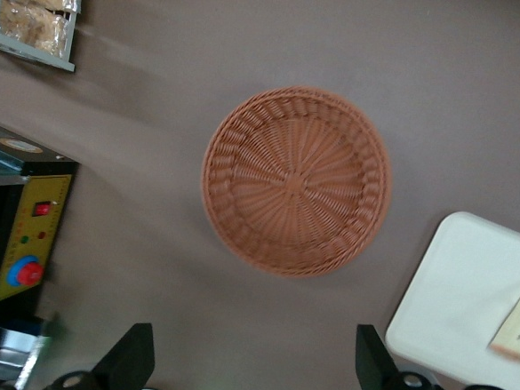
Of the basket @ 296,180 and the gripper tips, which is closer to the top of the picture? the basket @ 296,180
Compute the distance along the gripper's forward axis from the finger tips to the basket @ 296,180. around 16.6in
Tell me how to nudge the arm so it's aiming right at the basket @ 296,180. right 1.4in, up 1.8in
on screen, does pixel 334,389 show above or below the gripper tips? below
